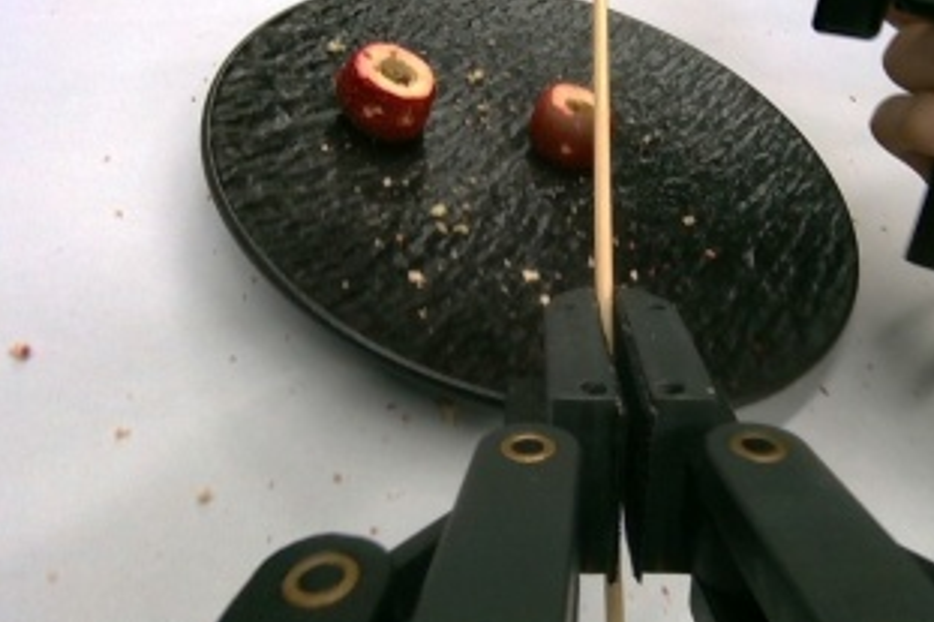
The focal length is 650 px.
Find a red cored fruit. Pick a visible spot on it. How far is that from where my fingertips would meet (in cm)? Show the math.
Where the fingertips would meet: pixel (593, 350), depth ≈ 11.4 cm
Red cored fruit: pixel (385, 79), depth ≈ 19.6 cm
Forward = object depth - fingertip depth = 19.6 - 11.4 = 8.2 cm
Right of the fingertips ≈ -5.5 cm
Down from the fingertips ≈ -7.6 cm
Distance = √(forward² + right² + down²) = √(8.2² + (-5.5)² + (-7.6)²) = 12.5 cm
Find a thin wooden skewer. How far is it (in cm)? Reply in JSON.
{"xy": [614, 605], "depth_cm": 9.0}
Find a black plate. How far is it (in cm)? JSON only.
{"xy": [734, 223], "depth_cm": 22.3}
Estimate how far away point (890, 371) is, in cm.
21.3
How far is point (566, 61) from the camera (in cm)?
26.4
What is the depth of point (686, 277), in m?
0.201
